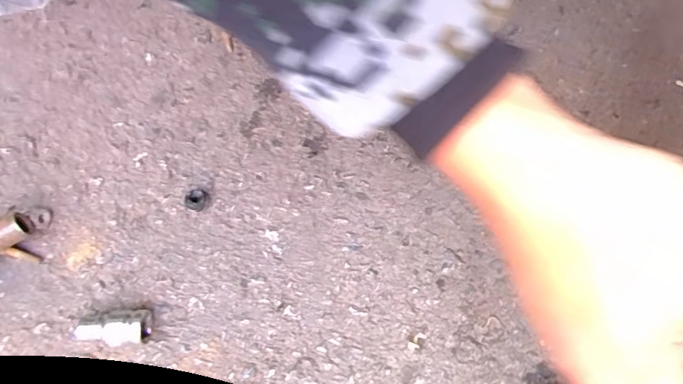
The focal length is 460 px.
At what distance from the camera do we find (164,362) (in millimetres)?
283

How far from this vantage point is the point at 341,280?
1.012 feet

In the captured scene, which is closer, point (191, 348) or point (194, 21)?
point (191, 348)

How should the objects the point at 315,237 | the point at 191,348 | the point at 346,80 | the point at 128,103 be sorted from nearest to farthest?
the point at 346,80 < the point at 191,348 < the point at 315,237 < the point at 128,103

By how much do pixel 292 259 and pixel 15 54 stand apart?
0.28 meters

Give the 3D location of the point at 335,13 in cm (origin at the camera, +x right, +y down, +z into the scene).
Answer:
(-0.2, -5.5, 14.2)

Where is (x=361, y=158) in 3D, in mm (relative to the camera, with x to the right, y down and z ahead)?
(15, -25, 342)

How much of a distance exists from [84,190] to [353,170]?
19.2cm

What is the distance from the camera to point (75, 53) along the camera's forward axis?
36.9cm

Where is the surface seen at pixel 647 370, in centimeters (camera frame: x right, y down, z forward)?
(9.3, 5.4, 14.0)

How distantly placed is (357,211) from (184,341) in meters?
0.14

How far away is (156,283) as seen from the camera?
30.2 cm

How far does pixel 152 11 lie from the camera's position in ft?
1.27

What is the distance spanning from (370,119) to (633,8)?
0.38 meters

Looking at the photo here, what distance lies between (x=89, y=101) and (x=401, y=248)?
26.0cm

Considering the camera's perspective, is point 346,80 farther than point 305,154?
No

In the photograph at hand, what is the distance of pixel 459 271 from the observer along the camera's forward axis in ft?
1.04

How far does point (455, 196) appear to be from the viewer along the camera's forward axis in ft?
1.10

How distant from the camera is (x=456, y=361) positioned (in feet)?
0.96

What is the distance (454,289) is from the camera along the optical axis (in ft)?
1.02

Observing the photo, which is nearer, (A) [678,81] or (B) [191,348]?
(B) [191,348]

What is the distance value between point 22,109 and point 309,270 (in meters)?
0.25

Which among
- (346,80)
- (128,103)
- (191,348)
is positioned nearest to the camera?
(346,80)
